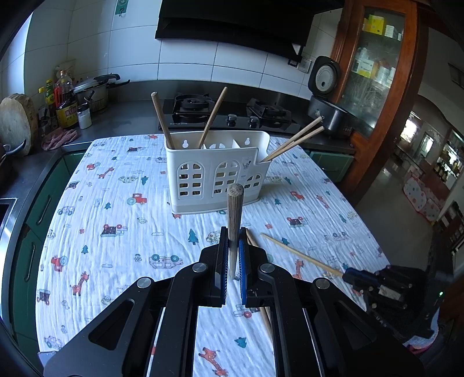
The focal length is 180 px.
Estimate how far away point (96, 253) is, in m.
0.231
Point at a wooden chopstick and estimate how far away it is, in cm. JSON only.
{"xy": [300, 254], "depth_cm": 31.2}
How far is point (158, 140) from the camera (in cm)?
53.3
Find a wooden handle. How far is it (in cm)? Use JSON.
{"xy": [224, 90], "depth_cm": 28.3}
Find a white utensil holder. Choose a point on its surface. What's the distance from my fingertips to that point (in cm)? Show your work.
Where the fingertips would meet: at (233, 234), depth: about 13.1 cm
White utensil holder: at (200, 176), depth: about 29.5 cm
Ahead = object depth - fingertip depth = 29.5 - 13.1 = 16.4 cm
Right of the fingertips: about -5.6 cm
Down from the fingertips: about -5.3 cm
Total distance = sqrt(ahead^2 + right^2 + down^2) = sqrt(16.4^2 + (-5.6)^2 + (-5.3)^2) = 18.1 cm
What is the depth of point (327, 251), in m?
0.327
